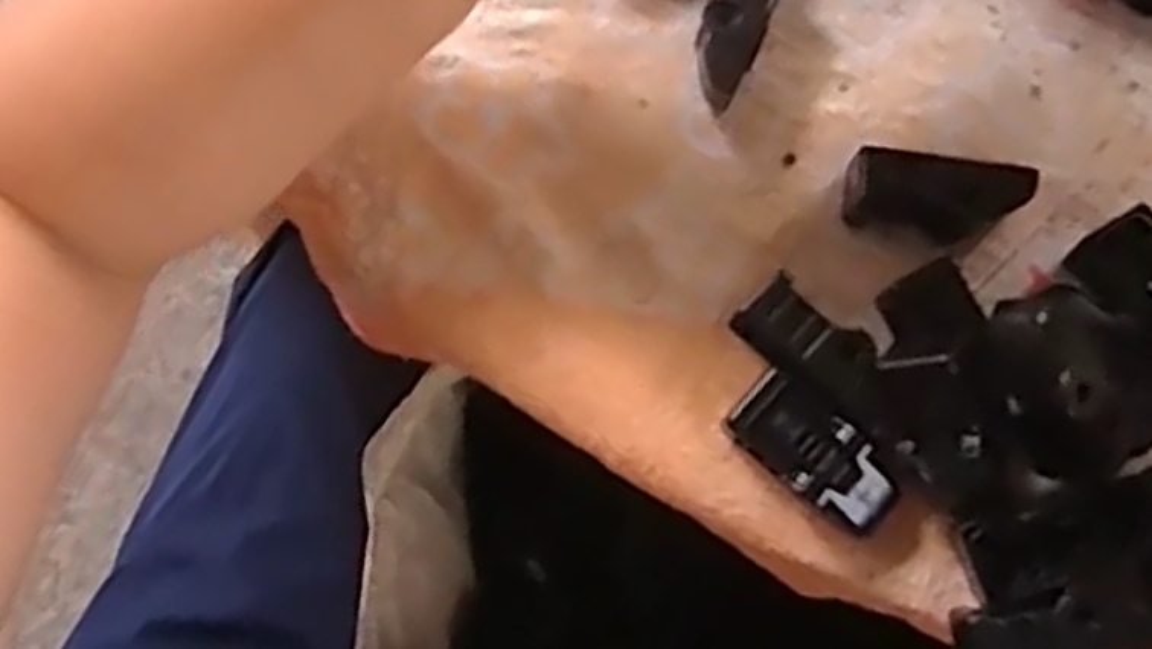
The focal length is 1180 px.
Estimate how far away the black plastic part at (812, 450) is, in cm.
31.5
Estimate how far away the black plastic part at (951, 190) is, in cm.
32.9
